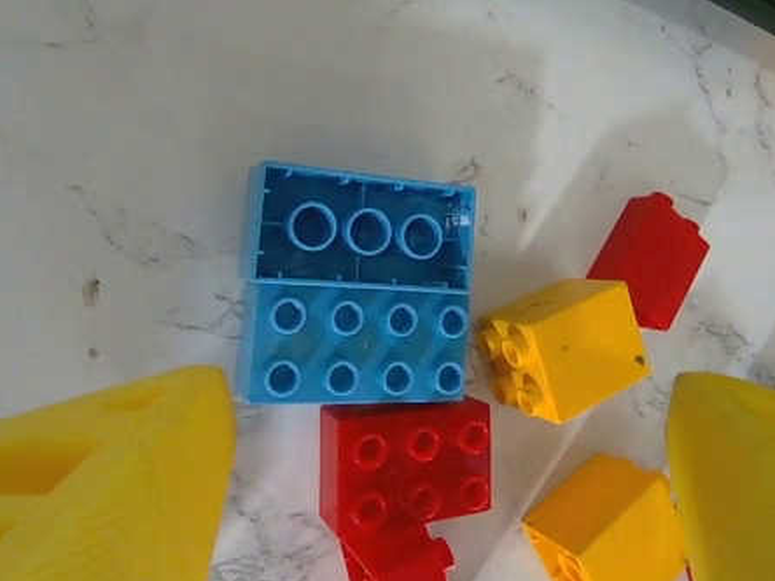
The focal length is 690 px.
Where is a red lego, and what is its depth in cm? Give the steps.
Position in the image: (408, 466)
Edge pixels: (321, 474), (489, 463)
Apparent size = sqrt((489 - 321)^2 + (474 - 463)^2) = 168 px
True size ≈ 4.9 cm
Depth = focal length * true size / apparent size = 690 * 4.9 / 168 = 20.1 cm
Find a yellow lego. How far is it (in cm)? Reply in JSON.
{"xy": [604, 531], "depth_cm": 20.7}
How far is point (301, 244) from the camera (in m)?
0.18
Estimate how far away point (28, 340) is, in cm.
17.2
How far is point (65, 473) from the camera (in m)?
0.07
